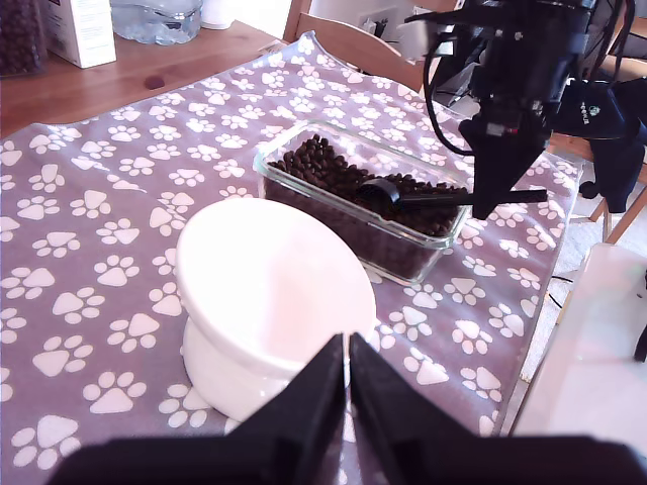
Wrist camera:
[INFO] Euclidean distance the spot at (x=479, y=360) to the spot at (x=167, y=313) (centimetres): 23.6
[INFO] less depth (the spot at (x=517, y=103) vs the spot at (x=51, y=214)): spot at (x=517, y=103)
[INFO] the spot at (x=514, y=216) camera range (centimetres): 50.9
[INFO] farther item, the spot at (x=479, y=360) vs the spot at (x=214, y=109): spot at (x=214, y=109)
